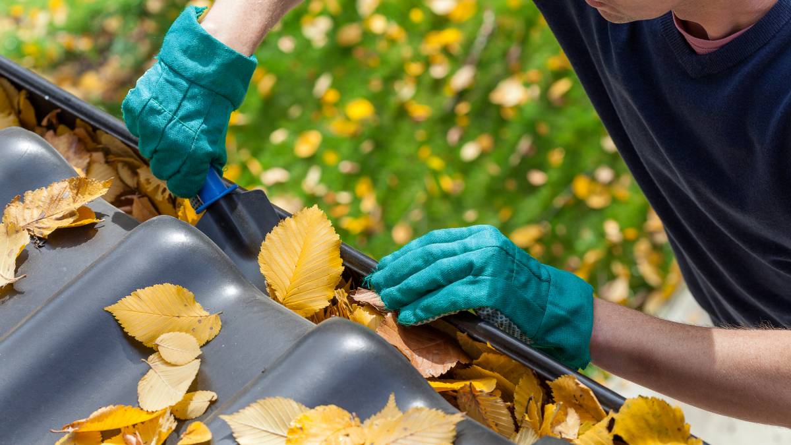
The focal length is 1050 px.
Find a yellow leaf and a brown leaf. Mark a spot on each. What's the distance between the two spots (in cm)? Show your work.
Yellow leaf: pixel (163, 314), depth ≈ 94.0 cm
Brown leaf: pixel (422, 347), depth ≈ 100.3 cm
Gap across the image ≈ 23.6 cm
Depth gap = 100.3 - 94.0 = 6.3 cm
Total distance = √(gap across the image² + depth gap²) = √(23.6² + 6.3²) = 24.4 cm
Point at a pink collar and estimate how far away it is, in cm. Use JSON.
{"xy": [703, 42], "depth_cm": 113.9}
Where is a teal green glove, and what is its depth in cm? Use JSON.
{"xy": [490, 289], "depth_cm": 101.9}
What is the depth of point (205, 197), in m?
1.119
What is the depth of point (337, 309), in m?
1.036
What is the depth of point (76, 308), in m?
0.933
